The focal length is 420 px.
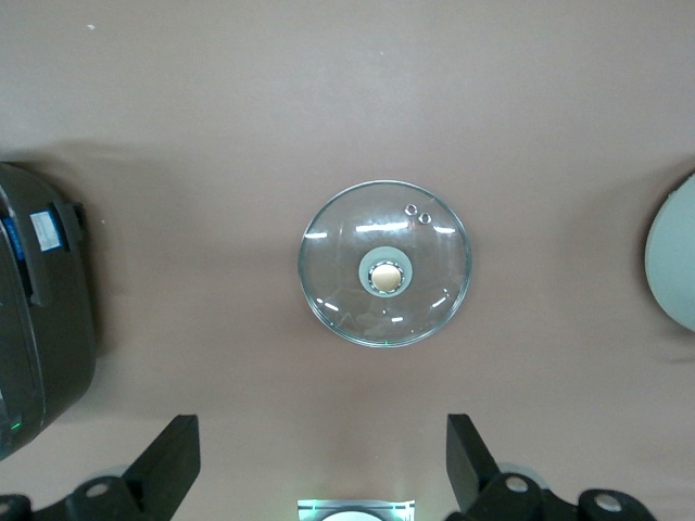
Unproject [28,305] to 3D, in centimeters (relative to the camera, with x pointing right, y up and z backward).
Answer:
(-36.6, -4.6, -47.4)

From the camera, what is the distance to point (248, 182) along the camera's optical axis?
1.862ft

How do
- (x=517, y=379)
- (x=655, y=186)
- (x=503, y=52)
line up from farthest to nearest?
(x=517, y=379) > (x=655, y=186) > (x=503, y=52)

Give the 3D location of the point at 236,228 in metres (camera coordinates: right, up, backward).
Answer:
(-0.159, 0.051, -0.584)

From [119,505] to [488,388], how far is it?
0.611m

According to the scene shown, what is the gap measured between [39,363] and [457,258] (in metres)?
0.538

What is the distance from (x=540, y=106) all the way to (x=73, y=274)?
64.1 cm

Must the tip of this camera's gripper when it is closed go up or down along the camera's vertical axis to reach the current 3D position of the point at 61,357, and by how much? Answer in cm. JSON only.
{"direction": "down", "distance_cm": 5.5}

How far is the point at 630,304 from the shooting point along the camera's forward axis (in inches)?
23.33

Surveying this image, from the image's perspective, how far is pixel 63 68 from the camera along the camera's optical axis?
538 mm

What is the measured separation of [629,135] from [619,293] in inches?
8.47

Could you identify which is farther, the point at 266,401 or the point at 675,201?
the point at 266,401

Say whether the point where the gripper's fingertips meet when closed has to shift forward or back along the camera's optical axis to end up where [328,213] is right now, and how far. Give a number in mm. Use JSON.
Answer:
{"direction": "forward", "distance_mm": 410}

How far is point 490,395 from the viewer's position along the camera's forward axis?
0.637 meters

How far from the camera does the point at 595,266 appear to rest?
1.903 ft

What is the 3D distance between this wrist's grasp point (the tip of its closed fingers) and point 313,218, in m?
0.432

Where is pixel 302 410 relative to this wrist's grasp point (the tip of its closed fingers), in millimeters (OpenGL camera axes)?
(-65, -165, -491)

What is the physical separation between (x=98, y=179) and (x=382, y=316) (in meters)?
0.439

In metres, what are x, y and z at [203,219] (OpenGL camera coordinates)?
(-0.204, 0.063, -0.583)

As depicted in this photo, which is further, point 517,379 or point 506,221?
point 517,379

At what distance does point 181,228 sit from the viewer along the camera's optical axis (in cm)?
58.7

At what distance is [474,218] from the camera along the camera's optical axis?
0.570 metres

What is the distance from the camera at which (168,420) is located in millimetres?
669

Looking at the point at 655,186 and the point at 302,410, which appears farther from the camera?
the point at 302,410

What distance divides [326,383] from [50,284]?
38.6cm

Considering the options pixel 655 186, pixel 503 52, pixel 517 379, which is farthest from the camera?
pixel 517 379

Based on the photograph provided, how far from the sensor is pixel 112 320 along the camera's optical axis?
627 mm
